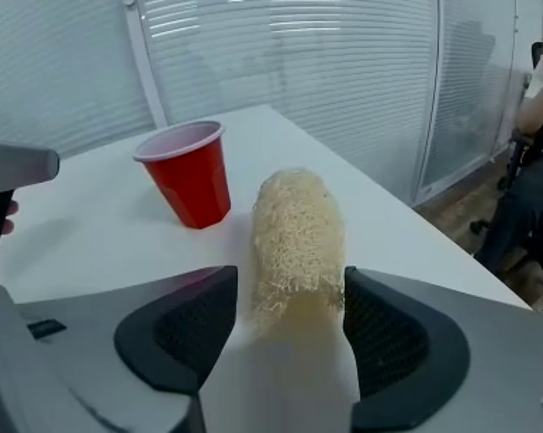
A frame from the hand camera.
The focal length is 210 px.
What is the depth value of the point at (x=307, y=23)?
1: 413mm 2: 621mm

1

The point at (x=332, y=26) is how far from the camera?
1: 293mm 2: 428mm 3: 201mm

2

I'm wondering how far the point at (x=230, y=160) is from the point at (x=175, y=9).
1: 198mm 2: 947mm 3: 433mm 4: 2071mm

3

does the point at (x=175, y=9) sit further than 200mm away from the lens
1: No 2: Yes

2

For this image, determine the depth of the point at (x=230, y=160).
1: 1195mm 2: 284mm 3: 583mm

2

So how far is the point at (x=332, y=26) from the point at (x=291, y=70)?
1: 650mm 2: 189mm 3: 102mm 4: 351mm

2

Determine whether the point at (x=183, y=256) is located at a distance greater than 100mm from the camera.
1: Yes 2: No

1

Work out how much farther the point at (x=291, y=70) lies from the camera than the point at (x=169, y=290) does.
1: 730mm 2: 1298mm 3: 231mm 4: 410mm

4

